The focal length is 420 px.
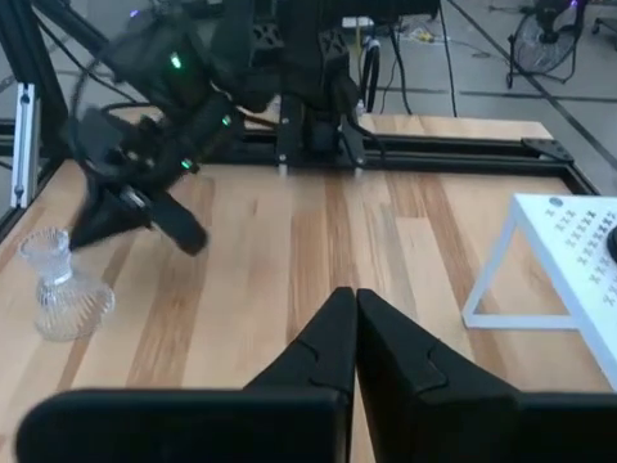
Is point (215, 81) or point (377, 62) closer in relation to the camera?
point (215, 81)

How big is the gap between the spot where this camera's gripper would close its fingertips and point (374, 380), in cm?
3.0

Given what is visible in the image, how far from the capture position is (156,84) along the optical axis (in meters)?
0.352

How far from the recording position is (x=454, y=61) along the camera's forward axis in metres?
3.216

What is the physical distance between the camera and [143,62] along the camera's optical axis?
342 millimetres

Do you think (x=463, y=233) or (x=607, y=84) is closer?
(x=463, y=233)

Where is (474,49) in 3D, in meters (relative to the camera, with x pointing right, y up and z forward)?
(1.359, 1.484, 3.404)

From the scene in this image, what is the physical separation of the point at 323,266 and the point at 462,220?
20.0cm

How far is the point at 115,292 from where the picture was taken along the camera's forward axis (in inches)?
16.67

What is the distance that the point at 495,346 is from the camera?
15.54 inches

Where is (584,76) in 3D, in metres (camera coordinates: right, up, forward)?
(2.052, 1.152, 3.081)

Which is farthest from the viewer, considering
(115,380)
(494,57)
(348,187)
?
(494,57)

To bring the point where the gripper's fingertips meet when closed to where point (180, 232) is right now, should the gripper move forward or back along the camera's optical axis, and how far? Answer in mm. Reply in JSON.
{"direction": "forward", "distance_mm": 260}

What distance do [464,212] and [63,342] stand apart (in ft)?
1.546

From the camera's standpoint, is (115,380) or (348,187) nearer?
(115,380)

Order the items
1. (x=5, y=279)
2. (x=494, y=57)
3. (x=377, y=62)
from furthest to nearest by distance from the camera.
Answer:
(x=494, y=57), (x=377, y=62), (x=5, y=279)

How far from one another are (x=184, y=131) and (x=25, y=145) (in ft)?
0.886

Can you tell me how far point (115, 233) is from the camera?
1.345 ft

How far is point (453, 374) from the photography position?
6.2cm

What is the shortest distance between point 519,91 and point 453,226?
9.215 ft

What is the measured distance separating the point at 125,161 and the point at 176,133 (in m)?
0.053

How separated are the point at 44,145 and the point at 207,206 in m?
0.241

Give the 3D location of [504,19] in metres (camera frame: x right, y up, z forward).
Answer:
(1.775, 1.913, 3.766)

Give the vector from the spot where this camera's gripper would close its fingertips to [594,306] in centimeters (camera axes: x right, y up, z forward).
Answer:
(15.2, -2.4, 12.8)

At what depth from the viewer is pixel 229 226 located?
0.505 meters

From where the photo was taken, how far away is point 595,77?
3.067 metres

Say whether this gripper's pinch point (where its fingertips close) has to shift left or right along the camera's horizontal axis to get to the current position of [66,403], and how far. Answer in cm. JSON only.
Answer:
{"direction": "left", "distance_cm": 3.3}
